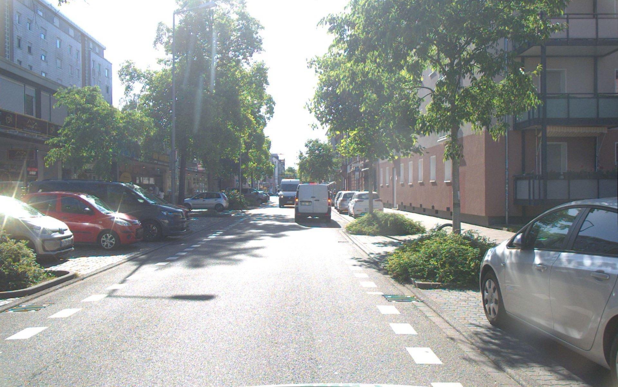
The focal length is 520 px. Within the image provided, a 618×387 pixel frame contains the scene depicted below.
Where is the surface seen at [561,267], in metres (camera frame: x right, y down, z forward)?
(2.17, 0.65, 4.57)

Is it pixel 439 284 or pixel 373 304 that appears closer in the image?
pixel 373 304

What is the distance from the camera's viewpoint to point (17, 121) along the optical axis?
2149cm

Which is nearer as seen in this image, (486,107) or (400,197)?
(486,107)

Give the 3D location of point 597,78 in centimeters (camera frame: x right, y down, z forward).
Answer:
(1141, -427, 2089)

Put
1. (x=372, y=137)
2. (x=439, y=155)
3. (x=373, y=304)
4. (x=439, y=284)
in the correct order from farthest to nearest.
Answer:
(x=439, y=155), (x=372, y=137), (x=439, y=284), (x=373, y=304)

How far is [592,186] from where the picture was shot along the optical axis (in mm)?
19137

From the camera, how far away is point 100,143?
60.5 ft

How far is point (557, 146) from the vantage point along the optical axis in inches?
837

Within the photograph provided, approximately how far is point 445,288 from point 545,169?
14.8 m

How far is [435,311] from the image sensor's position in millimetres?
7023

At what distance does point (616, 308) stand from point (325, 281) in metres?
5.82

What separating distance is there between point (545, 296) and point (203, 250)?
1096 centimetres

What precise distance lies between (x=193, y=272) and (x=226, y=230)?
11.6 meters

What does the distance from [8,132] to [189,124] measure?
10366mm

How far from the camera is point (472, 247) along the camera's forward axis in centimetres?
917

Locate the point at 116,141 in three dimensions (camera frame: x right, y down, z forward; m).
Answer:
(-7.46, -1.77, 19.67)

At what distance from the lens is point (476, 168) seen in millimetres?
21899

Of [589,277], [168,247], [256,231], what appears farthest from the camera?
[256,231]

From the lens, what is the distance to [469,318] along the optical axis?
652cm

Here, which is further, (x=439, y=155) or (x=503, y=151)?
(x=439, y=155)

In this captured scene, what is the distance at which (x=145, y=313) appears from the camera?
680 centimetres

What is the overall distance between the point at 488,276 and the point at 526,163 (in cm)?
1584
